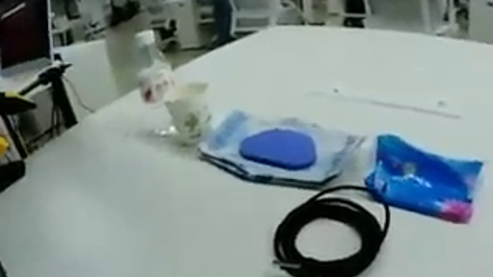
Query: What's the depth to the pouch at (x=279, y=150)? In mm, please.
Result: Depth: 438 millimeters.
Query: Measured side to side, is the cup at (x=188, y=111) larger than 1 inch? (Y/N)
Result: Y
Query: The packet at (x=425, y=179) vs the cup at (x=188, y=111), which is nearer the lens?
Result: The packet is nearer.
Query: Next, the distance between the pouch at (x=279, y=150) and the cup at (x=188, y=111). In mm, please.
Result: 147 millimeters
